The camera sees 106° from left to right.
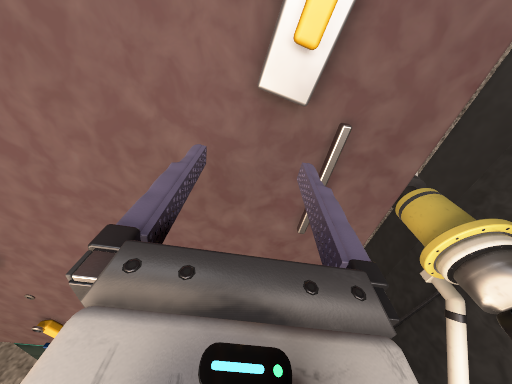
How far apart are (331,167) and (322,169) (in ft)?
0.048

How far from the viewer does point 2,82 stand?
0.855 feet

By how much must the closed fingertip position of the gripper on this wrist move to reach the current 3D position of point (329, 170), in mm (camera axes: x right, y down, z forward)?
(119, -9, 141)

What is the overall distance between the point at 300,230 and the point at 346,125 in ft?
0.683

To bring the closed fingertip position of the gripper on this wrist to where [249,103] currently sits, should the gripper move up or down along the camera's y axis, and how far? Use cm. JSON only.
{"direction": "up", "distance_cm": 9.9}

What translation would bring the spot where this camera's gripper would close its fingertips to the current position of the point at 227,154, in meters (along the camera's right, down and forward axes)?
(-0.044, -0.036, 0.146)

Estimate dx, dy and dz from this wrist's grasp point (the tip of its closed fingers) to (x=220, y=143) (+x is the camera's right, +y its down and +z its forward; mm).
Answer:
(-54, -51, 136)

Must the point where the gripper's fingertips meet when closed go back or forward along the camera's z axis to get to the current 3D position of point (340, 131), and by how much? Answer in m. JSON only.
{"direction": "forward", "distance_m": 0.107}

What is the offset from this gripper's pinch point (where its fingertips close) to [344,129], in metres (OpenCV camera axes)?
(0.126, -0.063, 0.104)

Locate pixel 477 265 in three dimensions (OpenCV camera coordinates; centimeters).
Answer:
(40.1, 13.3, 34.8)

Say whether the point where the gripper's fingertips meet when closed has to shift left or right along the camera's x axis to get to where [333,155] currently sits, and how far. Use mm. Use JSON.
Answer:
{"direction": "right", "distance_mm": 120}

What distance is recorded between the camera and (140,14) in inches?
8.61

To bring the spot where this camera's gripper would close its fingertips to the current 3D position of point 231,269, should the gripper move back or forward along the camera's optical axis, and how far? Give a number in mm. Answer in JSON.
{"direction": "back", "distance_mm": 108}

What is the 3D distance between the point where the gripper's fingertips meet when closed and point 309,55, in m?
0.152

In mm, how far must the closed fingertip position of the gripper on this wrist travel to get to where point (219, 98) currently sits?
152

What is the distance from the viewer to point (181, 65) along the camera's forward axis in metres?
0.245

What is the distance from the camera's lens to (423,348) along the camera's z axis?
3.329 feet

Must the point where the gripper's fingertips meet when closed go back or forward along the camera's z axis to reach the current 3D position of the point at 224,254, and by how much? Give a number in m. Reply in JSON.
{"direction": "back", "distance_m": 0.104}

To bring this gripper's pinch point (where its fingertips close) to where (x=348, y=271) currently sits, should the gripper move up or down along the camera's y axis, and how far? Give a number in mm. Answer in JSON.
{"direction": "down", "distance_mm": 52}

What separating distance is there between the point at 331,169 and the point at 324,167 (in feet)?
0.037
